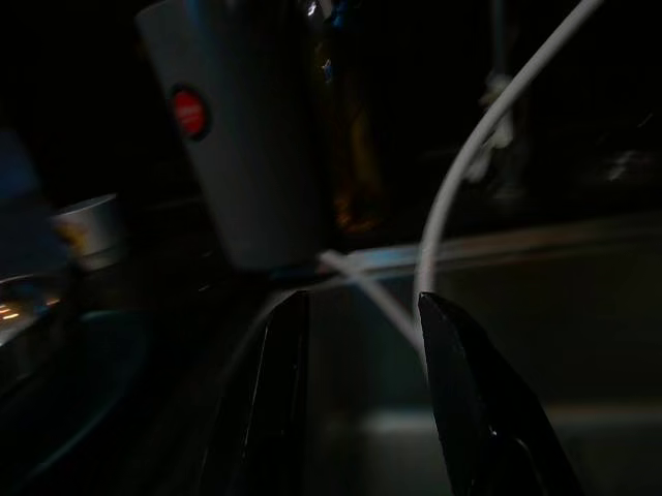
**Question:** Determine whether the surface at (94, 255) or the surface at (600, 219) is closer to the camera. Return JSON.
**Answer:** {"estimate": "surface at (600, 219)"}

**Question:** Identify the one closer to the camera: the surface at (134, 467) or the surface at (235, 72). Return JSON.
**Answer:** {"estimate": "surface at (134, 467)"}

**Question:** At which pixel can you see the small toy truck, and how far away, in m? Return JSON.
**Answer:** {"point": null, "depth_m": null}

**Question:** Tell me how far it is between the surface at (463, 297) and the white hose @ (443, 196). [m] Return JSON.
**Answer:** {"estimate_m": 0.154}

